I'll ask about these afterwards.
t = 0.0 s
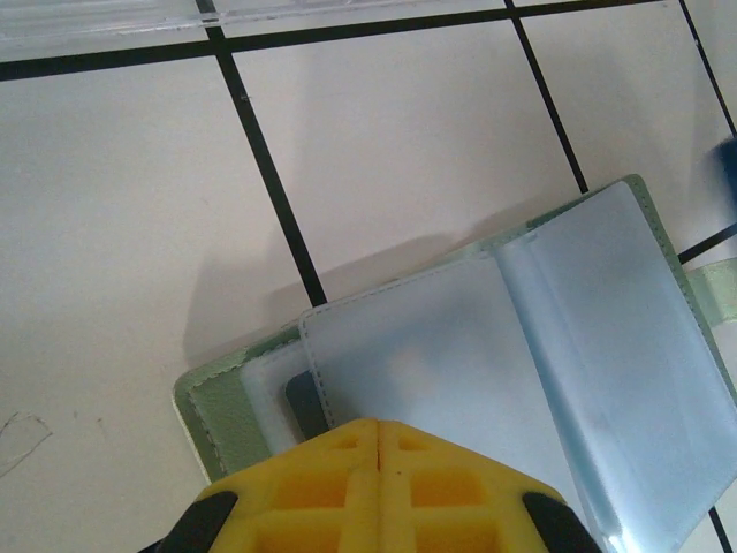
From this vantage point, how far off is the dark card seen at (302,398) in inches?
3.6 inches
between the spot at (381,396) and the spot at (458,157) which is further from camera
the spot at (458,157)
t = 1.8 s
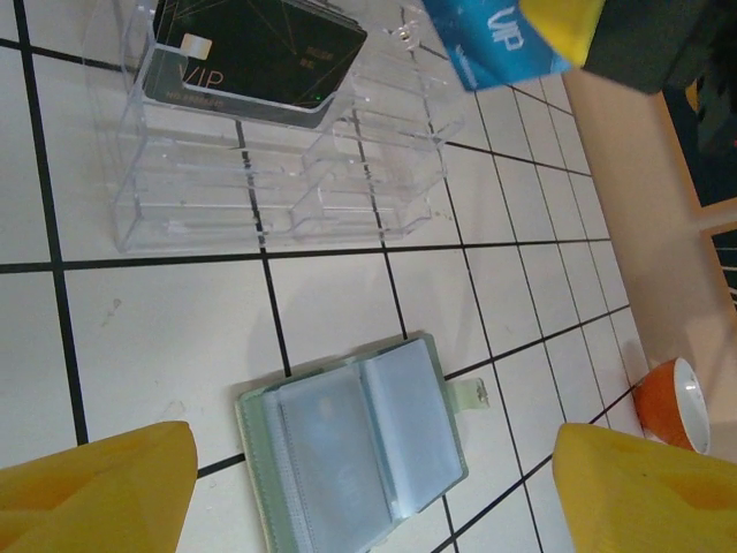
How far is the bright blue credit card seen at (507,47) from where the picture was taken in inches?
8.3 inches
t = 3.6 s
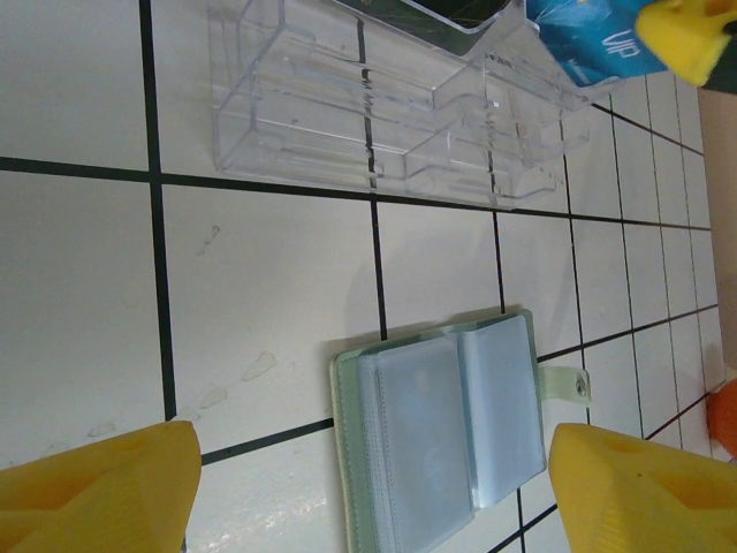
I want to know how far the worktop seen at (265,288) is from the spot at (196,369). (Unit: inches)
1.6 inches
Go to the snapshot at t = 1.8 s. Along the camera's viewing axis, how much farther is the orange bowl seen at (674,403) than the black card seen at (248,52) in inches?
13.4 inches
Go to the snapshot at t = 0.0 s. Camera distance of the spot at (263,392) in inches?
3.6 inches
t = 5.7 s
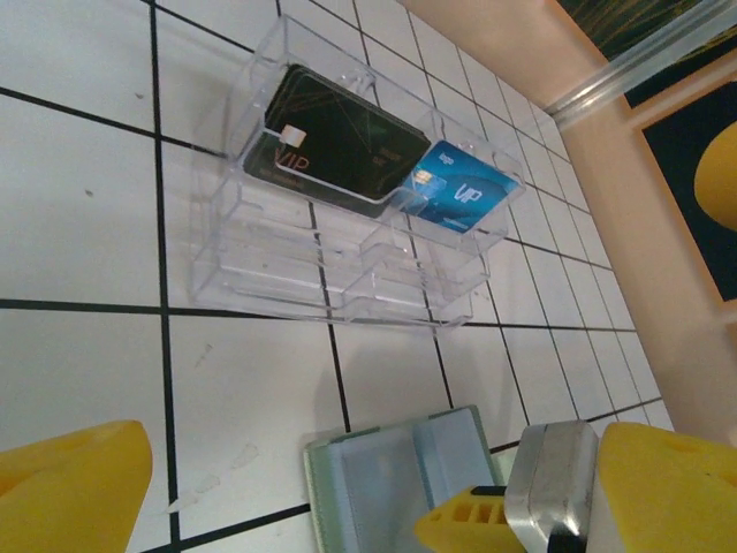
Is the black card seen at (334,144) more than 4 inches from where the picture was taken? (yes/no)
yes
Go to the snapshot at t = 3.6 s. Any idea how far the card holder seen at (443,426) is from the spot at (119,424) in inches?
5.7 inches
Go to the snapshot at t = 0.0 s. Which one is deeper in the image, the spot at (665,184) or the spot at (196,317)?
the spot at (665,184)
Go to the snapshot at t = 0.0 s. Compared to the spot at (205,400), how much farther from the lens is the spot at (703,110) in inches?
3.7 inches
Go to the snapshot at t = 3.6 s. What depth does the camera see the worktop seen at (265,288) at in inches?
7.1 inches
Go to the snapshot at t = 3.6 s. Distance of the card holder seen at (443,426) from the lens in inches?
8.8 inches
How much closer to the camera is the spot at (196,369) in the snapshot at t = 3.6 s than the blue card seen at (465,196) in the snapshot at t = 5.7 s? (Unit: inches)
5.5 inches
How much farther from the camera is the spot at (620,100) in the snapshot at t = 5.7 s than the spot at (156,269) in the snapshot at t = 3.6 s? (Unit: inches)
24.8 inches
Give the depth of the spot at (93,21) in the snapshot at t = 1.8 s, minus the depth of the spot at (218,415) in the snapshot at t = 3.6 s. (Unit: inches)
2.3 inches
